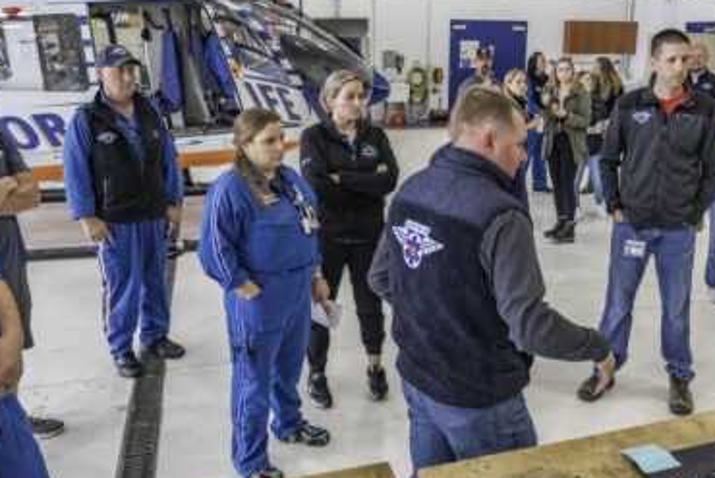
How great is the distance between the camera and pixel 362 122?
10.8 feet

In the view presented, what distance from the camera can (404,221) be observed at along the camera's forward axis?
1798mm

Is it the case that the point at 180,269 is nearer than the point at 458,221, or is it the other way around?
the point at 458,221

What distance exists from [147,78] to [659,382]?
5.47 m

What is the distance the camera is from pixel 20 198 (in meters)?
2.84

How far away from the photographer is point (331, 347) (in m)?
4.17

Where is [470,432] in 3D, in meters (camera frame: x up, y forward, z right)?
(-0.54, 1.84, 0.32)

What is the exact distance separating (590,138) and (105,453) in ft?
16.6

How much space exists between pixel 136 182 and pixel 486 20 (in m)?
11.7

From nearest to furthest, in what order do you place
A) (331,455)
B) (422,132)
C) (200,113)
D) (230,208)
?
(230,208) < (331,455) < (200,113) < (422,132)

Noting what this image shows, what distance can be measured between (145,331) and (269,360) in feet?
5.55

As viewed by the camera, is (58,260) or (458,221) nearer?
(458,221)

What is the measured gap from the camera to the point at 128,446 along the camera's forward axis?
3244 mm

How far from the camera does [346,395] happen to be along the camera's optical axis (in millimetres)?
3578

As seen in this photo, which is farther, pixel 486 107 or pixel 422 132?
pixel 422 132

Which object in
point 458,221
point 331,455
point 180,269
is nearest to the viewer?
point 458,221

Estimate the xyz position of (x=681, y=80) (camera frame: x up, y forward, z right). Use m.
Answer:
(0.76, 2.96, 1.56)

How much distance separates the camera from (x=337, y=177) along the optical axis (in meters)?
3.15

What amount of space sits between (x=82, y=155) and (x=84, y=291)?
1.92 metres

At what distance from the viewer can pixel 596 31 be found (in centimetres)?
1375

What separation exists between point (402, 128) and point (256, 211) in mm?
11009

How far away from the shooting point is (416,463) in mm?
2056

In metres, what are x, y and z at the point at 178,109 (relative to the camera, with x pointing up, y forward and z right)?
(1.29, 6.60, -1.74)
